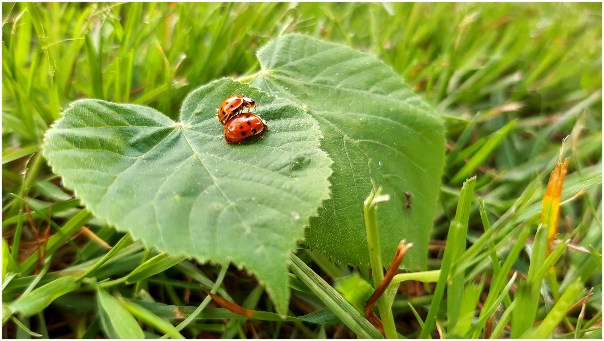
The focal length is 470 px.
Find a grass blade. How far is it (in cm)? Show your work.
Position in the image: (450, 256)
Opposite edges: (427, 337), (473, 177)
Apparent span = sqrt((473 - 427)**2 + (337 - 177)**2) = 166 px
Real span ~ 2.6 cm
Distance from the camera = focal length * real span / apparent span = 470 * 2.6 / 166 = 7.4 cm
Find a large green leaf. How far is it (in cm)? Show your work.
Position in the image: (197, 177)
Opposite edges: (45, 141), (316, 206)
Apparent span = sqrt((316 - 45)**2 + (206 - 141)**2) = 279 px
Real span ~ 4.1 cm
Distance from the camera = focal length * real span / apparent span = 470 * 4.1 / 279 = 6.9 cm
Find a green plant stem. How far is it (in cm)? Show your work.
Position in the image: (377, 259)
Opposite edges: (371, 190), (388, 338)
Apparent span = sqrt((388 - 371)**2 + (338 - 190)**2) = 149 px
Real span ~ 2.3 cm
Distance from the camera = focal length * real span / apparent span = 470 * 2.3 / 149 = 7.3 cm
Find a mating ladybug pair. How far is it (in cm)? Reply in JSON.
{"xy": [240, 119], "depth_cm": 7.4}
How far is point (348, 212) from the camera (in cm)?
8.1
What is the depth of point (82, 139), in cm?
7.2
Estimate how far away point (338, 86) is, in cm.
9.7
